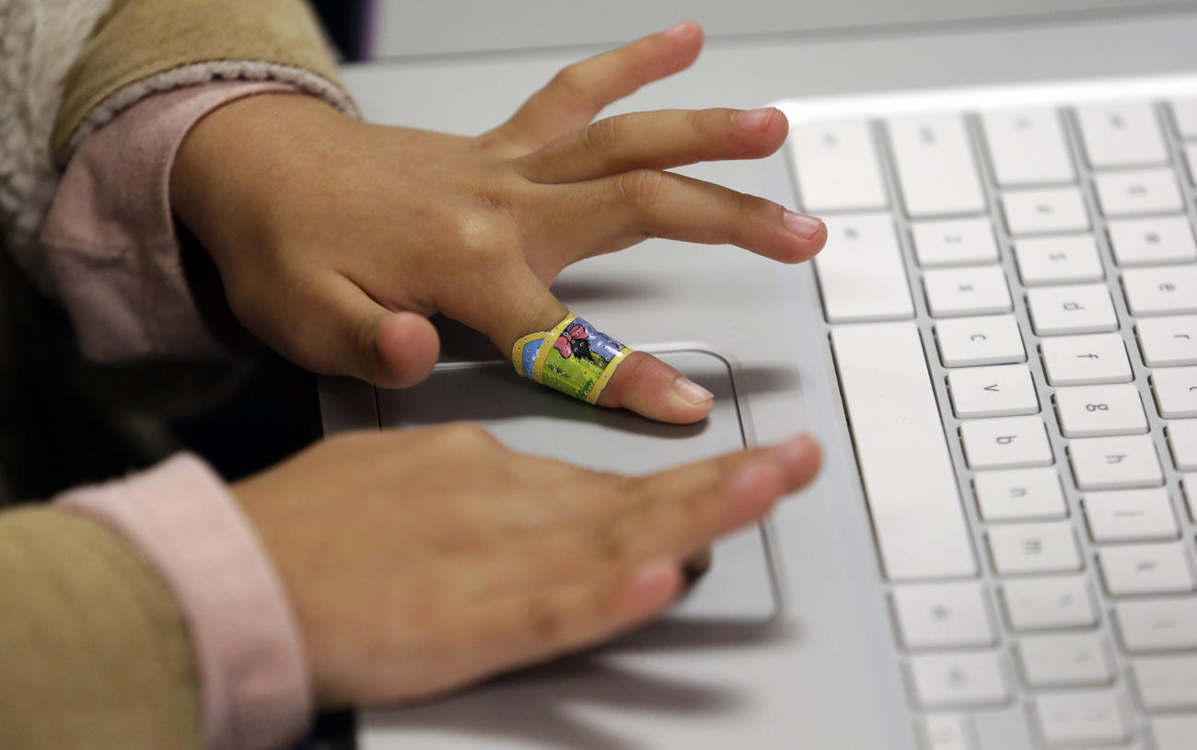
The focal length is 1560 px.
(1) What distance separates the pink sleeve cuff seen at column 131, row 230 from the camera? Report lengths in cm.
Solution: Maybe 29.7 cm.
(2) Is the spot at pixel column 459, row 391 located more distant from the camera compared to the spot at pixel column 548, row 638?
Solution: Yes.
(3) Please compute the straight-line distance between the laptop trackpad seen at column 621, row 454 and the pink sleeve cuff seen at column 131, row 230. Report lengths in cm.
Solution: Around 10.7 cm, point to point.
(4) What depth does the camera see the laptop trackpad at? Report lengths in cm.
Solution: The camera is 26.2 cm from the laptop trackpad.
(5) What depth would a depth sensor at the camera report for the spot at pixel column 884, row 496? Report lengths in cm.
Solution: Maybe 25.4 cm.
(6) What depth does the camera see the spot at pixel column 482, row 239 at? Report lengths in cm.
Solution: Maybe 27.8 cm.
